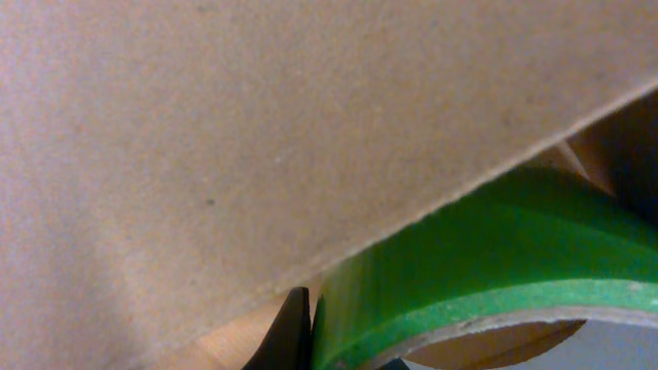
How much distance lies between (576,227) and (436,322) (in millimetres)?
31

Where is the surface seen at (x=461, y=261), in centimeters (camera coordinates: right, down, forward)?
(2.4, 1.4, 6.0)

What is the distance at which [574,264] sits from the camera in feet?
0.18

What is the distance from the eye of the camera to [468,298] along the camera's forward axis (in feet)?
0.18

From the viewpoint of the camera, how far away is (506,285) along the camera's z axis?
5.3cm

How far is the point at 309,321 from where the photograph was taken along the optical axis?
8.1 cm

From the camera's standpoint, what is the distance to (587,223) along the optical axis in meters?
0.06

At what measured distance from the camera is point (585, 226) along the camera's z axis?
61 mm

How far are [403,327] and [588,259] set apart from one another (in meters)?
0.03

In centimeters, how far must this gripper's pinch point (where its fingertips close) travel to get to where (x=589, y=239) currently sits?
6.5

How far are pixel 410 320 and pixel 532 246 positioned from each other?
0.082 feet

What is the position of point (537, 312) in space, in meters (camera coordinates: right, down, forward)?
(0.034, 0.021, 0.053)

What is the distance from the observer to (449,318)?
56 millimetres

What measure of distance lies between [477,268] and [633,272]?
0.074 ft

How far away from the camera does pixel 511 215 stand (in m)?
0.07

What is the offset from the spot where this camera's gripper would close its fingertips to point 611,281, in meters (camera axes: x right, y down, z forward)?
(0.044, -0.019, -0.045)

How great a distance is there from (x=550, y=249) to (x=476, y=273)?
14 mm

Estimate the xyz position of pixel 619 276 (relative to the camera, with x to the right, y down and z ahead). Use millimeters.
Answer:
(45, 14, 51)

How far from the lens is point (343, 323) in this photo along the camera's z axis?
2.65 inches
